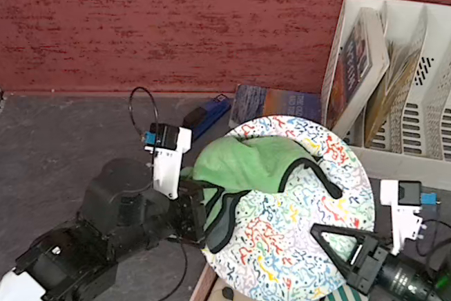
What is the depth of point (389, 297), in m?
0.59
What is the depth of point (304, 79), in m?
1.23
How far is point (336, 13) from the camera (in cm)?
107.6
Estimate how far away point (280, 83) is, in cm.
124.7
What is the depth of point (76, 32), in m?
1.13
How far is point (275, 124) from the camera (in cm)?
69.1
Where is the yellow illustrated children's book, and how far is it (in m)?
(399, 73), 0.959 m
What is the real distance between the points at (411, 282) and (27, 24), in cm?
93.2
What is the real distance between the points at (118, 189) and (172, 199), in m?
0.12
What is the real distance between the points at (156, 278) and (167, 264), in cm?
4.2
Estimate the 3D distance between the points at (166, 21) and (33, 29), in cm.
29.9
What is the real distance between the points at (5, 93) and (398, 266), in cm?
103.2
